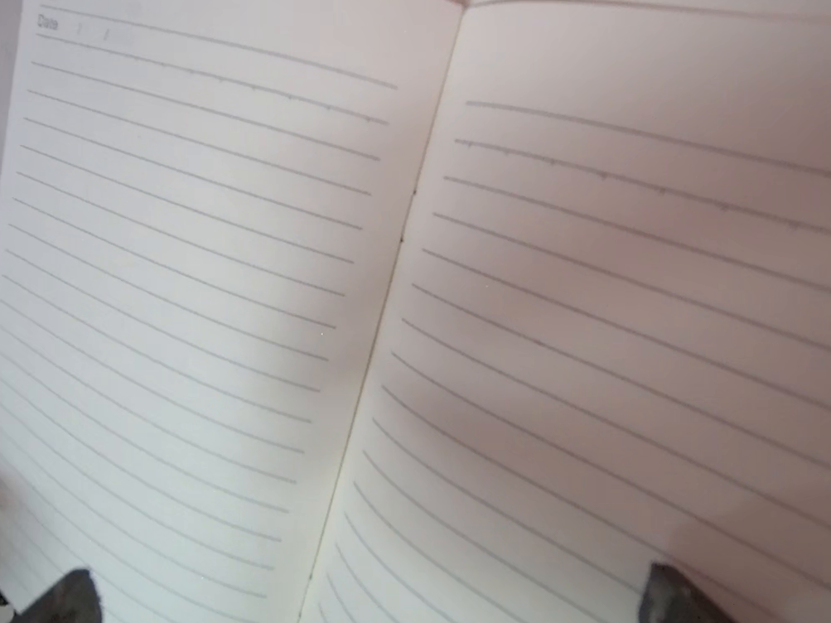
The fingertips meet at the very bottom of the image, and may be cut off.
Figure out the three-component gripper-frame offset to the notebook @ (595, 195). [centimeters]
4.3 centimetres right, 5.2 centimetres up and 4.6 centimetres forward

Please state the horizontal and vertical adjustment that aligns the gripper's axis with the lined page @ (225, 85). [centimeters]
4.1 centimetres left and 6.6 centimetres up

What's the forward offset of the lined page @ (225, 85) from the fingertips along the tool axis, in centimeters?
~8.8 centimetres

